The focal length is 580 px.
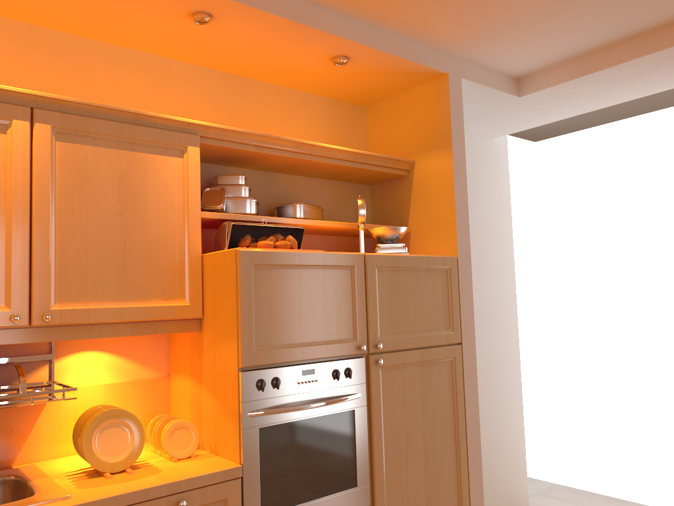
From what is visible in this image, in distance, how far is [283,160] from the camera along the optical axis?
2653mm

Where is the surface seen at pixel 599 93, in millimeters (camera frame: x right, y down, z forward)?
(1461, -885, 3251)

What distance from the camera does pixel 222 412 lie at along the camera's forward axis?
2.10m

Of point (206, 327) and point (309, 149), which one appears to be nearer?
point (206, 327)

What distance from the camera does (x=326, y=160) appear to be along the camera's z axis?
107 inches

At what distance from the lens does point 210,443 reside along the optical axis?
2.16 m

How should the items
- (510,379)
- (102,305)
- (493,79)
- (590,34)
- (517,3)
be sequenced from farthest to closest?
(510,379)
(493,79)
(590,34)
(517,3)
(102,305)

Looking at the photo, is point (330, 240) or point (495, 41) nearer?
point (495, 41)

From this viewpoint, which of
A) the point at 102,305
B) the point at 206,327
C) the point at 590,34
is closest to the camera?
the point at 102,305

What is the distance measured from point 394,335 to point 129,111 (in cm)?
138

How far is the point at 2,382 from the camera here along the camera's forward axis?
2077mm

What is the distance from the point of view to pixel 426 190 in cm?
297

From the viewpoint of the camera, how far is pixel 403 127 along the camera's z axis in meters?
3.11

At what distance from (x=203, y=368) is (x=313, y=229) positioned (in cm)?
89

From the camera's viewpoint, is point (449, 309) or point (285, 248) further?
point (449, 309)

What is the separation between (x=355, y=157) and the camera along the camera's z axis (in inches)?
111

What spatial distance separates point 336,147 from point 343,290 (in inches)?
28.8

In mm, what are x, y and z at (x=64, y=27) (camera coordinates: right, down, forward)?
(-1060, -878, 2274)

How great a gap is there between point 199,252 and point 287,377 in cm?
59

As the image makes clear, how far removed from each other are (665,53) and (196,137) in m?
2.18

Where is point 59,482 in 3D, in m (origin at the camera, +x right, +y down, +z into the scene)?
(-0.88, 0.73, 1.86)

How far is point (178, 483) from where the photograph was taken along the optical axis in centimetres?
184

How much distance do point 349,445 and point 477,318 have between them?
1.79 meters
